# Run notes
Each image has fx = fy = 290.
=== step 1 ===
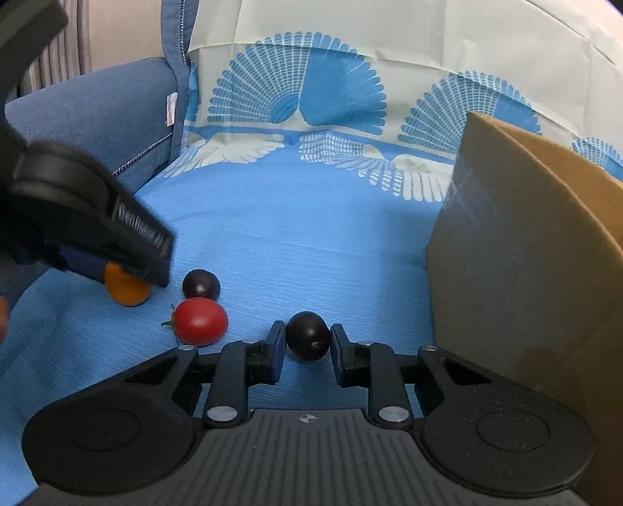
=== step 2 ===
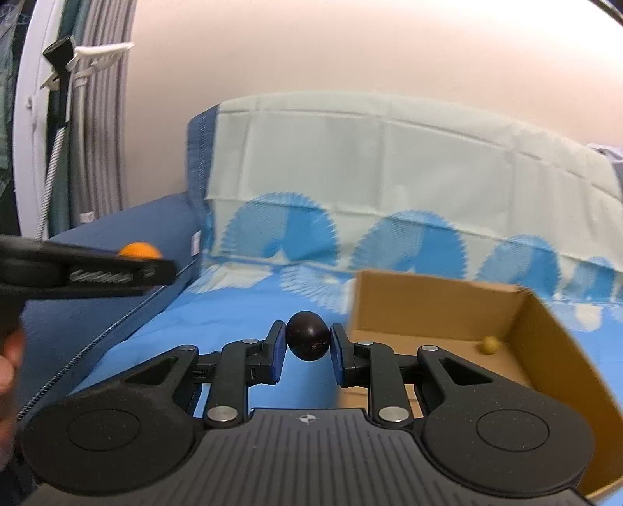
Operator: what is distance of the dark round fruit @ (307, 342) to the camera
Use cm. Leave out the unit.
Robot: 13.4
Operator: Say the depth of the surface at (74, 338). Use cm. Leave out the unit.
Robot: 29.7
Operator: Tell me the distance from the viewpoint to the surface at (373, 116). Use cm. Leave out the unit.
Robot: 57.8
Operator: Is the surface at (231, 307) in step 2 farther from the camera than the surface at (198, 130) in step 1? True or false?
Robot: True
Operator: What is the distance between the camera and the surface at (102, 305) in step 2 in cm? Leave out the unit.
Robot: 35.8
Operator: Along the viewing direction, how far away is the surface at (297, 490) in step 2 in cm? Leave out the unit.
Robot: 3.4
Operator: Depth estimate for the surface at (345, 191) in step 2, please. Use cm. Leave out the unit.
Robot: 61.5
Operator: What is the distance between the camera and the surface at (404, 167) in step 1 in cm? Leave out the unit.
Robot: 37.4
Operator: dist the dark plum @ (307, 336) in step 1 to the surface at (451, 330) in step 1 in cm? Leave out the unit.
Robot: 9.2
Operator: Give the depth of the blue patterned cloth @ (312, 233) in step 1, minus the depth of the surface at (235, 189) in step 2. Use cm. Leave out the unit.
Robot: -38.1
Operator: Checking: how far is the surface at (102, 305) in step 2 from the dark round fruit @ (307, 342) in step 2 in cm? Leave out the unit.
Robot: 38.5
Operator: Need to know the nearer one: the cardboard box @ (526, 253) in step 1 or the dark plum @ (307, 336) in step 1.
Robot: cardboard box
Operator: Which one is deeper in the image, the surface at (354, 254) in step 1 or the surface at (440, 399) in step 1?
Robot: surface at (354, 254) in step 1
